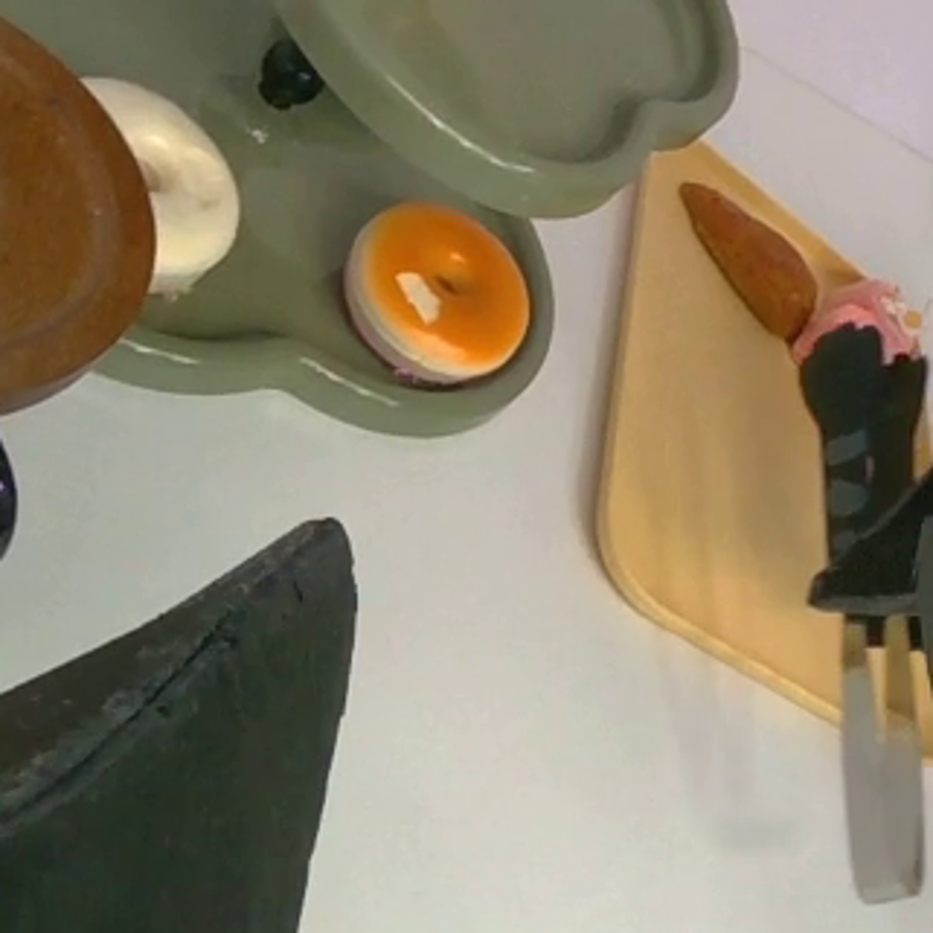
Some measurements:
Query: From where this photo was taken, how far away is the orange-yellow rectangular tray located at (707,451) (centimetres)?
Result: 57.4 centimeters
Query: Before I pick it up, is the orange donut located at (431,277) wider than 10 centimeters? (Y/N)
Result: N
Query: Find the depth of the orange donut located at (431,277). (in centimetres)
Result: 44.8 centimeters
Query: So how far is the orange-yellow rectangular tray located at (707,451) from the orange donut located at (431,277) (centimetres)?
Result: 17.7 centimeters
